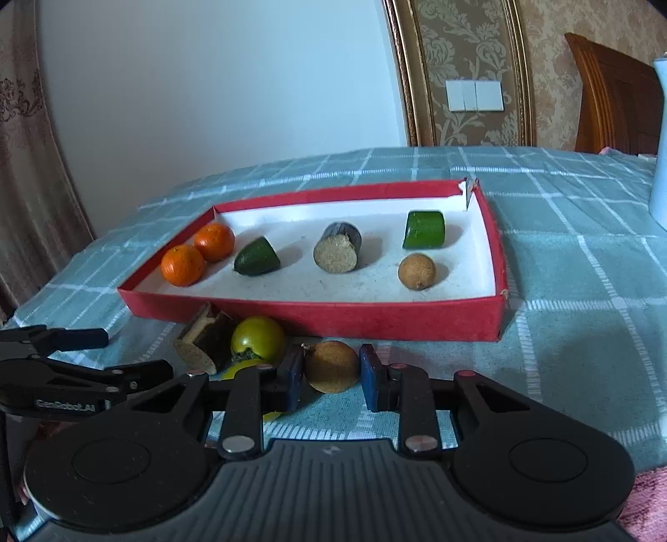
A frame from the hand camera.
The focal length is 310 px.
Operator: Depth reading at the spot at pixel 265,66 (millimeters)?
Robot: Maybe 730 millimetres.
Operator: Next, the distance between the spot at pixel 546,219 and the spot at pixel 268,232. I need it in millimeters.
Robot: Just about 305 millimetres.
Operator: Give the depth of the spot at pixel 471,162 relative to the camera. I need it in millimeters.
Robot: About 452 millimetres.
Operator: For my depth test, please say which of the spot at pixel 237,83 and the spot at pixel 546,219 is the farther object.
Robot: It's the spot at pixel 237,83.
